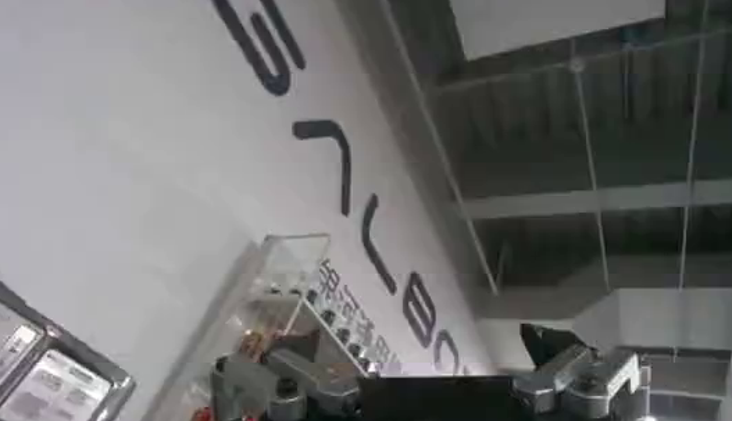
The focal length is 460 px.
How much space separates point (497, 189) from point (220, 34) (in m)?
2.712

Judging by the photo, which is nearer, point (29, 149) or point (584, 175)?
point (29, 149)

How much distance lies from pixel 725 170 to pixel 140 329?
3.445 metres

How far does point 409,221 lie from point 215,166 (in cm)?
190.9

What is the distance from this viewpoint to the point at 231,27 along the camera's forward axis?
2168mm

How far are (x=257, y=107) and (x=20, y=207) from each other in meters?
1.116

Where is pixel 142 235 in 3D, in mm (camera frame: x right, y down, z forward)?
(-806, 92, 1726)

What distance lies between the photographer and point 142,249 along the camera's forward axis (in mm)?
1722

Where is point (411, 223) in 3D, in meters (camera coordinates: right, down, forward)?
(0.375, 0.102, 3.701)

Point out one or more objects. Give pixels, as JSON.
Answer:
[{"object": "industrial ceiling", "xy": [606, 143]}]

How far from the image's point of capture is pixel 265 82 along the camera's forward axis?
235.1cm

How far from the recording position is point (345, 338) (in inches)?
80.58

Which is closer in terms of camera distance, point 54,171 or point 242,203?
point 54,171

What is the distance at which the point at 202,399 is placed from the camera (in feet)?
5.587

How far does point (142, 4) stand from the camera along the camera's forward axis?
1.786m

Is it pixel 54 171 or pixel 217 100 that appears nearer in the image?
pixel 54 171

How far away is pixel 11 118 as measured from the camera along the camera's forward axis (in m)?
1.407

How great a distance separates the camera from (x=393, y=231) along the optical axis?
3.420 metres
